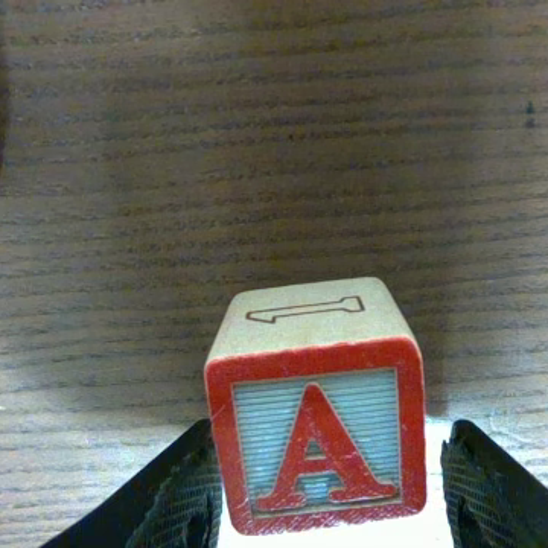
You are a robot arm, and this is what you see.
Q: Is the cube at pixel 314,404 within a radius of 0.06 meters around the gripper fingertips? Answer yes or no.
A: Yes.
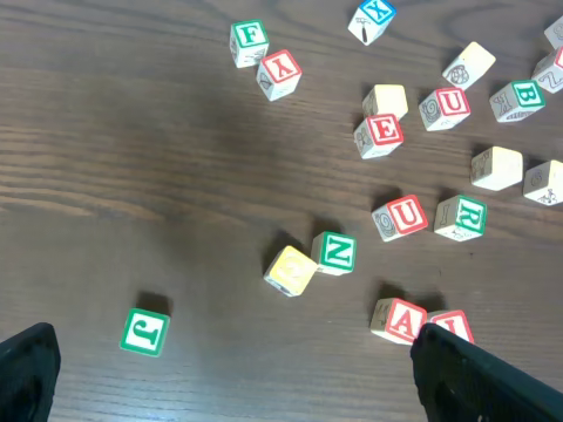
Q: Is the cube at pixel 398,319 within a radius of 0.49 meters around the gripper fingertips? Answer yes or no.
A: Yes.
